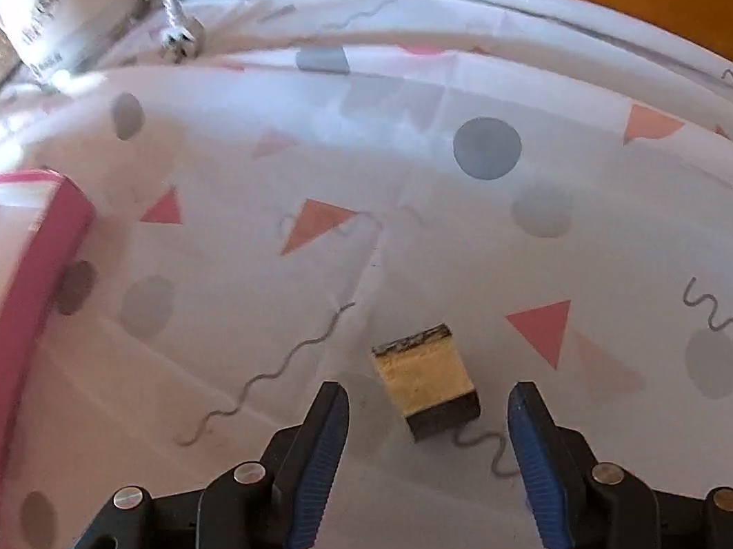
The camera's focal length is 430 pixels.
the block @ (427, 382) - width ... 2 centimetres
